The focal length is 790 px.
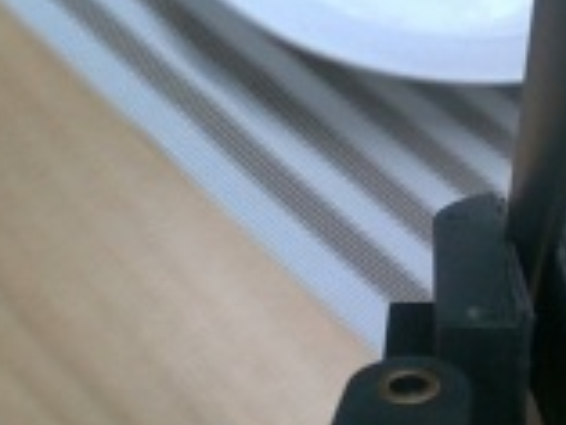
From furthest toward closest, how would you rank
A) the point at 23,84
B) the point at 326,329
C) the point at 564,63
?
1. the point at 23,84
2. the point at 326,329
3. the point at 564,63

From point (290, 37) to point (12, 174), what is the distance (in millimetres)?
98

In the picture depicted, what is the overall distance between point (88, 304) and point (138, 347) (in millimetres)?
21

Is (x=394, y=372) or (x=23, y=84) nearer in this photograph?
(x=394, y=372)

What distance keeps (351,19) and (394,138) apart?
0.04 meters

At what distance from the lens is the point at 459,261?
0.09m

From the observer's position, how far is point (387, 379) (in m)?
0.07

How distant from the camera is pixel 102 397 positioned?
22.4 centimetres

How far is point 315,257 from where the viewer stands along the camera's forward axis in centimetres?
24.4

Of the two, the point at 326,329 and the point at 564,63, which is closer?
the point at 564,63

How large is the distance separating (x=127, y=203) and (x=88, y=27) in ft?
0.27

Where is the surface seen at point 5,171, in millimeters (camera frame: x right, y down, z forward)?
(-85, -13, 270)

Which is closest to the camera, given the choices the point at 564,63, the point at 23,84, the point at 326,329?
the point at 564,63

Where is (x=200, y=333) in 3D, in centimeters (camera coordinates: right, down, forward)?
(-2.2, 3.4, 23.2)

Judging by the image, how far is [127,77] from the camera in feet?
0.95

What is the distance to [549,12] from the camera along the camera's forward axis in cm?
6.1

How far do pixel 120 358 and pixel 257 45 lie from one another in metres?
0.13

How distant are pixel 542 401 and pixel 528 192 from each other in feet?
0.09

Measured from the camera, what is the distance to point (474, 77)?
235 mm

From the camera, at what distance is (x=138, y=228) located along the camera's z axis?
254 mm

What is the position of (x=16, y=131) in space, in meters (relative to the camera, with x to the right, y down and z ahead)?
(-0.084, -0.026, 0.279)

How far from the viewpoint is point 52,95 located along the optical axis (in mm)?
287
